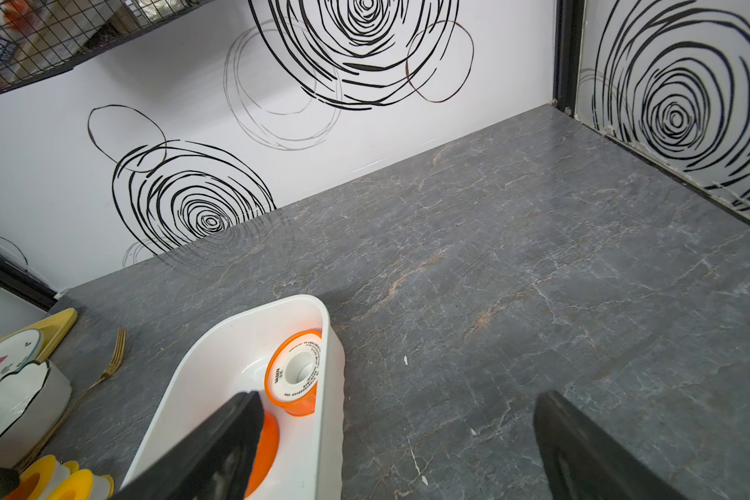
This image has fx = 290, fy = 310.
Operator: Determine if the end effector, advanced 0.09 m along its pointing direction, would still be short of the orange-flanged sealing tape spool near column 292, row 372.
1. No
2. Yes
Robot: 2.
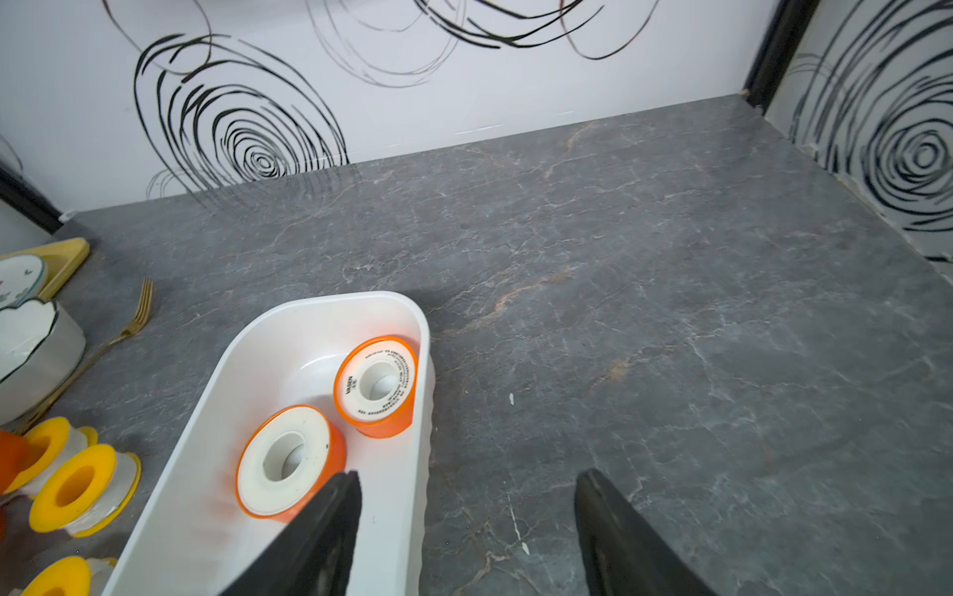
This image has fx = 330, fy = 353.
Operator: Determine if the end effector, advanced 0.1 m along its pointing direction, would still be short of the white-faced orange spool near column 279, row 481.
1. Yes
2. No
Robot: 2.
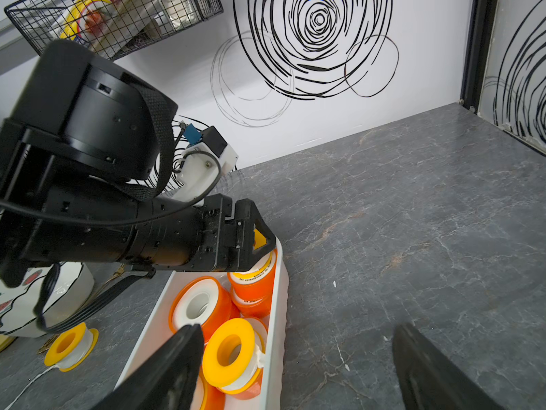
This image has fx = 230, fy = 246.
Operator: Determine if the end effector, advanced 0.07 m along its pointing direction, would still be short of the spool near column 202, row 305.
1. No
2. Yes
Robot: 2.
